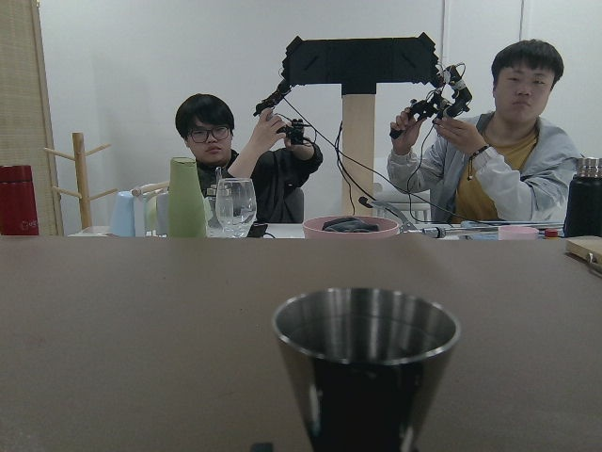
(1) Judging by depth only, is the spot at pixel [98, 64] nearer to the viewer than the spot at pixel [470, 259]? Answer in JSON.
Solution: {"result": false}
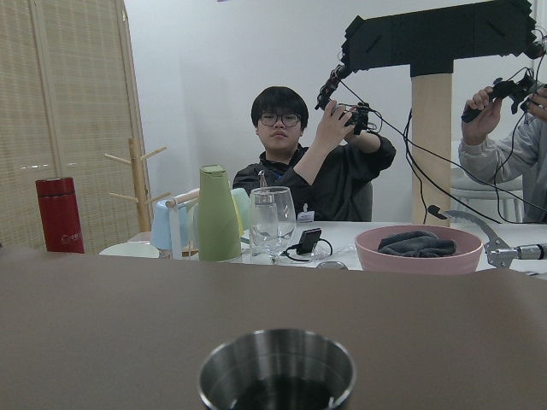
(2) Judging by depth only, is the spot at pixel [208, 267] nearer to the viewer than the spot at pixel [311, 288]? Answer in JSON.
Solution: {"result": false}
